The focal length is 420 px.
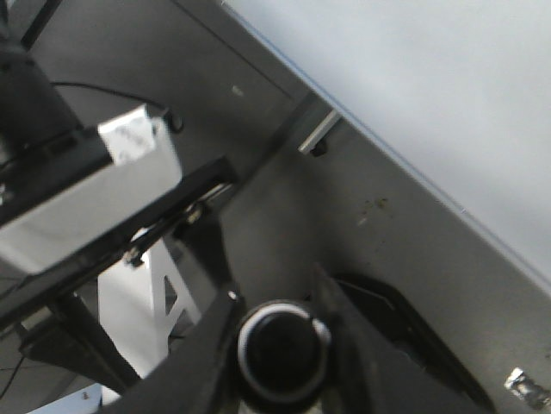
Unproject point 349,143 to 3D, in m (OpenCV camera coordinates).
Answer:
(0.211, -0.145, 1.154)

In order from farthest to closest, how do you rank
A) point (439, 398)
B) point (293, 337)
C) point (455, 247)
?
point (455, 247)
point (293, 337)
point (439, 398)

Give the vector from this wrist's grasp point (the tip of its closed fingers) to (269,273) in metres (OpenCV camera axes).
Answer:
(-0.013, 0.186, 1.090)

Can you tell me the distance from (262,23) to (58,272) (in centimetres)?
48.7

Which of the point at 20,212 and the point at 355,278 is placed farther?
the point at 355,278

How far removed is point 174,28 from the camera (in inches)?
33.38

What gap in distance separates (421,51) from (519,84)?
8.2 cm

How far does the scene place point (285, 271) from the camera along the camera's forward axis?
117.9cm

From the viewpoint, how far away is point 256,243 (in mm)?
1248

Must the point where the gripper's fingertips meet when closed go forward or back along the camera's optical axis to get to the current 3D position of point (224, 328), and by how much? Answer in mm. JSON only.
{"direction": "back", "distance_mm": 32}

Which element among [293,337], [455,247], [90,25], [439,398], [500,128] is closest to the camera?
[439,398]

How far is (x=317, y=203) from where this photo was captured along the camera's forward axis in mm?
1168

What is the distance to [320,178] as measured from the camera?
1181mm

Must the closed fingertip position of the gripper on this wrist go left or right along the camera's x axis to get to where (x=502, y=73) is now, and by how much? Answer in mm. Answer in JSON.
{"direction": "right", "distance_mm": 142}

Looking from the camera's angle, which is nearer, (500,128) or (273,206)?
(500,128)

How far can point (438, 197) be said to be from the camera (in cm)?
41.4

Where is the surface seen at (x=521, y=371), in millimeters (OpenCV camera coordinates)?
(484, 338, 831)

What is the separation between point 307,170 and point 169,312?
28.21 inches

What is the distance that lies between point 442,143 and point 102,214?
0.30 meters

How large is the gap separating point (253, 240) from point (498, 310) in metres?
0.65

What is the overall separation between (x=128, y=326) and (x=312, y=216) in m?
0.70

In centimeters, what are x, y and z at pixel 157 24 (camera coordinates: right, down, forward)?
(-22.2, -33.3, 82.8)

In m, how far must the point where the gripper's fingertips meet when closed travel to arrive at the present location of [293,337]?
0.04

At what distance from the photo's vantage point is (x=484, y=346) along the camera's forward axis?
2.870ft

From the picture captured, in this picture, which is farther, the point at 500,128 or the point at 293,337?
the point at 500,128

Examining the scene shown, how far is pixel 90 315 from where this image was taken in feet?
0.73

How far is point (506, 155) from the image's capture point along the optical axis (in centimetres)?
30.5
